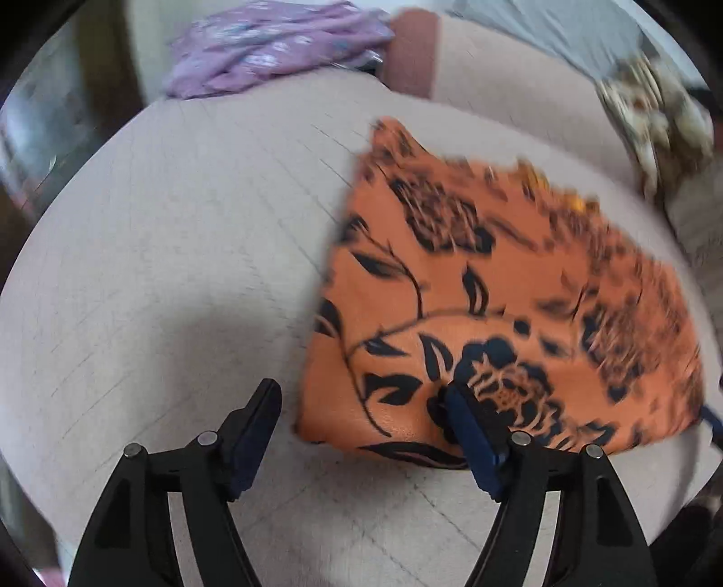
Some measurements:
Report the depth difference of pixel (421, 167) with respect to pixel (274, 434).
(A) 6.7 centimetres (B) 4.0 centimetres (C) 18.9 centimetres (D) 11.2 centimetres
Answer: (A) 6.7 centimetres
